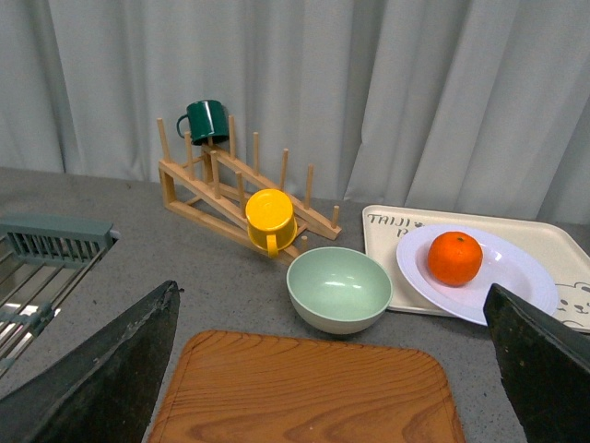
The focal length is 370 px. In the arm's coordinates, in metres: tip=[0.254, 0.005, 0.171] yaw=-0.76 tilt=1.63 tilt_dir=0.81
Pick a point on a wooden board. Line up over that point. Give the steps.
Wooden board: at (244, 388)
Spot straight below the gripper: below the picture
Error right in the picture: about -0.055 m
Error up in the picture: about 0.190 m
Picture right, in the arm's axes = (cos(yaw), sin(yaw)) = (cos(-0.76), sin(-0.76)) = (0.725, -0.689)
Picture up, in the arm's axes = (-sin(yaw), cos(yaw)) = (0.689, 0.725)
Move = error right * picture right + error up * picture up = -0.055 * (0.725, -0.689) + 0.190 * (0.689, 0.725) = (0.091, 0.176) m
Goal = tip + move = (0.254, 0.005) + (0.091, 0.176) = (0.345, 0.181) m
Distance to move = sqrt(0.091^2 + 0.176^2) = 0.198 m
Lined up to begin with (within 0.02 m)? 0.198 >= 0.02, so no
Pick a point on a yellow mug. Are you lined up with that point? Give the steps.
Yellow mug: at (269, 208)
Spot straight below the gripper: below the picture
Error right in the picture: about -0.039 m
Error up in the picture: about 0.391 m
Picture right, in the arm's axes = (cos(yaw), sin(yaw)) = (cos(-0.76), sin(-0.76)) = (0.725, -0.689)
Picture up, in the arm's axes = (-sin(yaw), cos(yaw)) = (0.689, 0.725)
Move = error right * picture right + error up * picture up = -0.039 * (0.725, -0.689) + 0.391 * (0.689, 0.725) = (0.241, 0.310) m
Goal = tip + move = (0.254, 0.005) + (0.241, 0.310) = (0.495, 0.315) m
Distance to move = sqrt(0.241^2 + 0.310^2) = 0.393 m
Lined up (within 0.02 m)? 0.393 >= 0.02, so no
